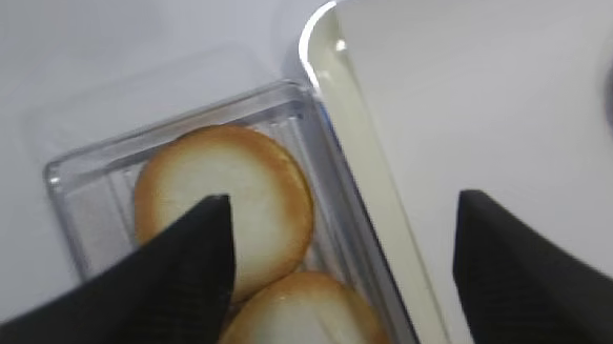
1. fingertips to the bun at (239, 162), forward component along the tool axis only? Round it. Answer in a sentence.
Counting only the direction the gripper points, the bun at (239, 162) is ahead of the jaw tips by 13 centimetres.
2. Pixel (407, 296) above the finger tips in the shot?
No.
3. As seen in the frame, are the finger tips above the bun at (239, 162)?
No.
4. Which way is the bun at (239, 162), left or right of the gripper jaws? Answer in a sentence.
For alignment with the bun at (239, 162), the direction of travel is left.
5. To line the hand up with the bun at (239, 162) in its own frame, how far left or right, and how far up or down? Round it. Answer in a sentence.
The sideways and vertical offset from the gripper's axis to the bun at (239, 162) is 5 centimetres left and 4 centimetres down.
